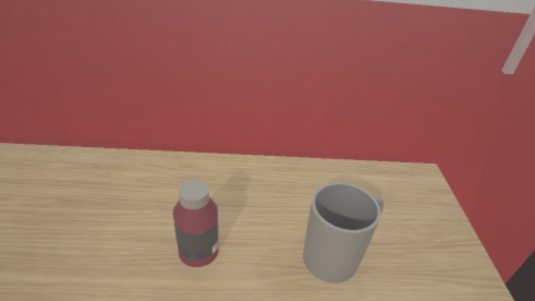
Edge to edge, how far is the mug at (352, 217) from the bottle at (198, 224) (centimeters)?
Approximately 9.9 cm
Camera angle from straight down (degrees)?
Approximately 53°
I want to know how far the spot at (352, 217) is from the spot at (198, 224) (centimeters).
Approximately 17.9 cm
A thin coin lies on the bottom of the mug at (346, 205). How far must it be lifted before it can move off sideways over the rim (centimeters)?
Approximately 8.9 cm
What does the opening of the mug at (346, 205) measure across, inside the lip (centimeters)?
Approximately 6.6 cm
